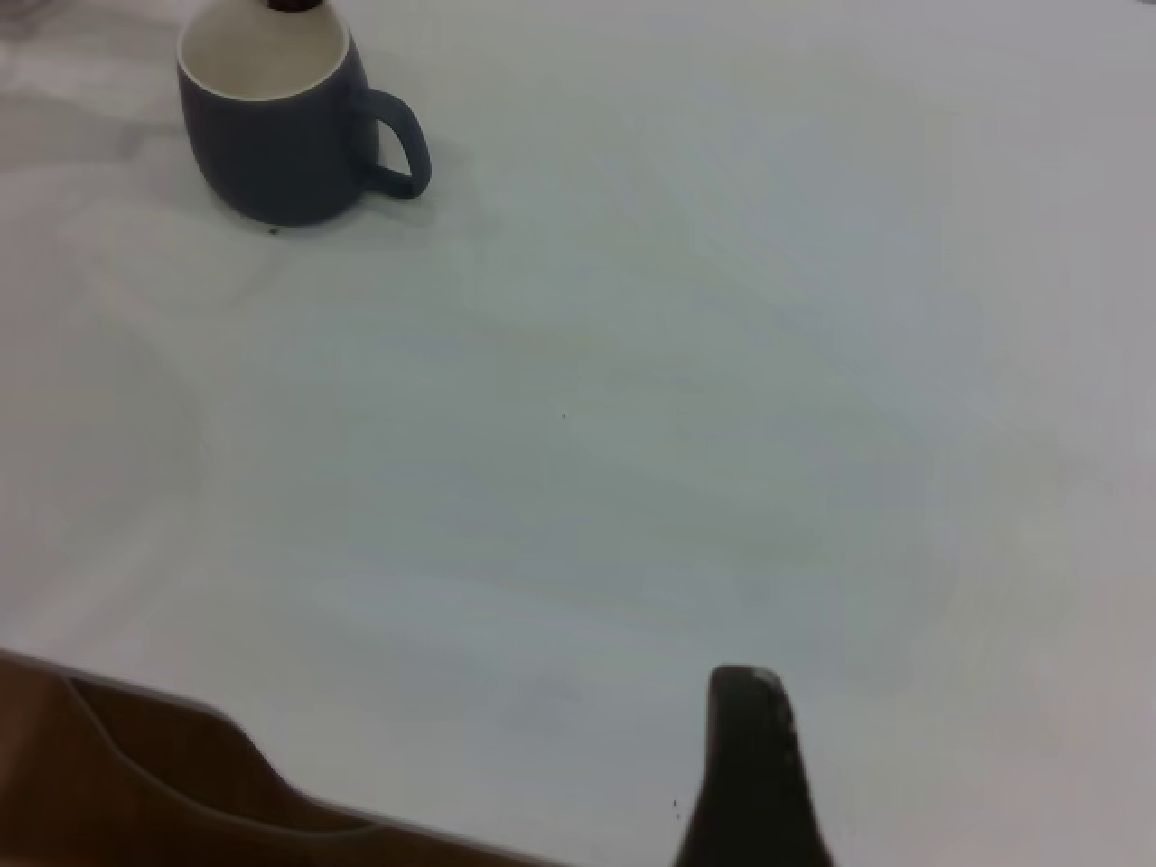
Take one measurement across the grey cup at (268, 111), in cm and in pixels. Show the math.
True size ≈ 8.9 cm
Edges: (189, 133), (366, 84)
Apparent size = √((366 - 189)² + (133 - 84)²) = 184 px
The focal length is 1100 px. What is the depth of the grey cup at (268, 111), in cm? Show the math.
Distance from the camera = focal length × true size / apparent size = 1100 × 8.9 / 184 = 53.2 cm
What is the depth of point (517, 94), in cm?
62.8
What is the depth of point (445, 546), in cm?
49.2
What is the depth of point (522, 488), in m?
0.51
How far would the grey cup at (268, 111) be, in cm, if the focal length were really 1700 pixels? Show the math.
Distance from the camera = focal length × true size / apparent size = 1700 × 8.9 / 184 = 82.2 cm
